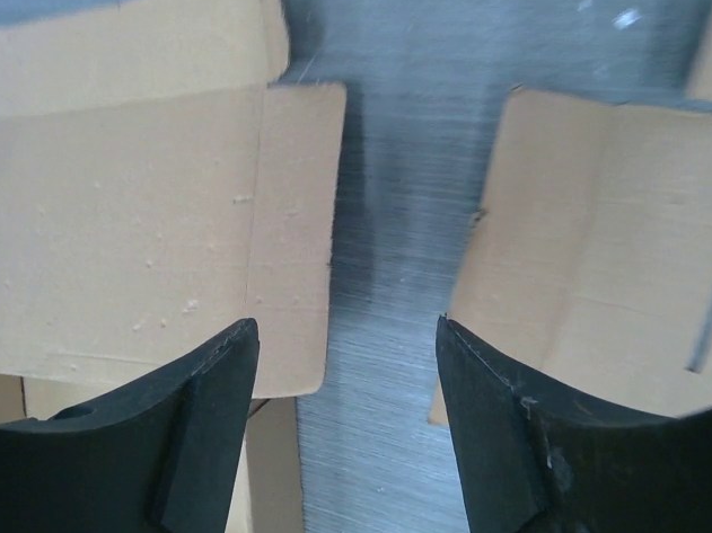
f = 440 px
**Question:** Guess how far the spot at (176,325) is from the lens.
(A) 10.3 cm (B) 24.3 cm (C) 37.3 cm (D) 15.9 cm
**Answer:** (B) 24.3 cm

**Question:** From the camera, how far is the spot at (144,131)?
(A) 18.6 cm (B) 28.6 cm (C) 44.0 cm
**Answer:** (B) 28.6 cm

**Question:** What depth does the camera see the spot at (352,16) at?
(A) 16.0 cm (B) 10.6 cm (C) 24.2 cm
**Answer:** (C) 24.2 cm

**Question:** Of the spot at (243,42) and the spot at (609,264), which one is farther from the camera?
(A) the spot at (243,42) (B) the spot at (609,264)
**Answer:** (A) the spot at (243,42)

